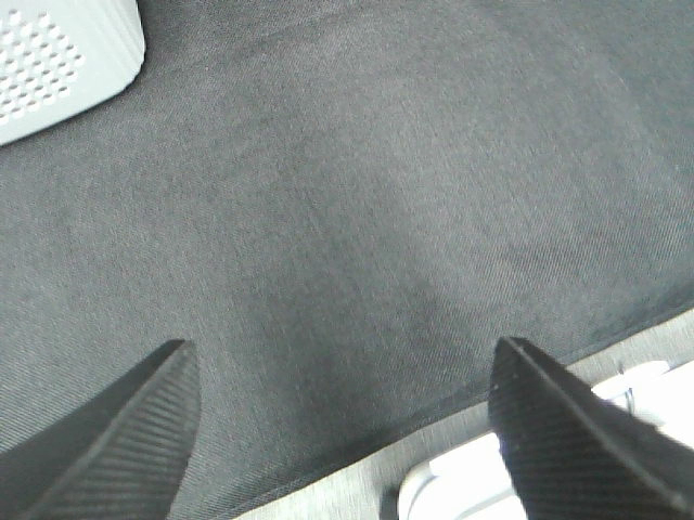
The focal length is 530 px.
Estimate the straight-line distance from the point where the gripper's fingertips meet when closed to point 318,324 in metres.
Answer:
0.224

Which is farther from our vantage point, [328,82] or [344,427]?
[328,82]

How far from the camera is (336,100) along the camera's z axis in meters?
0.383

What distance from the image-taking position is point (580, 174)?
1.213 ft

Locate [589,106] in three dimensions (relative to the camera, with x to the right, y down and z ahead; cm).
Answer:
(17.3, -9.2, 38.2)

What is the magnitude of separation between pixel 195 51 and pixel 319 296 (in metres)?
0.201

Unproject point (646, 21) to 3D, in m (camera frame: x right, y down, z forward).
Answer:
(0.223, -0.159, 0.399)

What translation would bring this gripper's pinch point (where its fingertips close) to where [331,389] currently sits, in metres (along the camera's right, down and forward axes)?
(-0.008, 0.063, 0.211)

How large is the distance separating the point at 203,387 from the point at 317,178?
0.506 feet

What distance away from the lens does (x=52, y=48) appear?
12.10 inches

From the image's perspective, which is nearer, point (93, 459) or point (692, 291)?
point (93, 459)

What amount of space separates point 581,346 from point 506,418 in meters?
0.260

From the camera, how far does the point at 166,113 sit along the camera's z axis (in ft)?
1.244

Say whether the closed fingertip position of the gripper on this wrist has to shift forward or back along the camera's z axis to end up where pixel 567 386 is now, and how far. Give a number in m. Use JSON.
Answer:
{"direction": "back", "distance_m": 0.026}

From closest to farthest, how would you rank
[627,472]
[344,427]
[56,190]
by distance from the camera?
[627,472]
[344,427]
[56,190]

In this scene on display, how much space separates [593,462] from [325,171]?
30.5cm

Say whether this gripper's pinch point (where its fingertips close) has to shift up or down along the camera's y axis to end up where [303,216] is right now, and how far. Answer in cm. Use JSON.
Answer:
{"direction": "up", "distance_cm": 4.5}

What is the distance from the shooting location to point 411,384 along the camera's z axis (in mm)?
334

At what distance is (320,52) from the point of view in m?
0.392

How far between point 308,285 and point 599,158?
21.8 centimetres

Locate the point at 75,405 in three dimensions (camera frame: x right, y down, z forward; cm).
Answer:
(-16.4, 10.3, 32.9)

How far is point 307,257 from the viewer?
1.161 feet

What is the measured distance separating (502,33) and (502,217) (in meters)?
0.141

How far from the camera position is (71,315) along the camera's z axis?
0.343 meters

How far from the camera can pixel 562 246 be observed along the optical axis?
0.357 metres

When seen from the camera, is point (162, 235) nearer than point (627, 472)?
No

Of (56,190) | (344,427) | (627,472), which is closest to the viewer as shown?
(627,472)
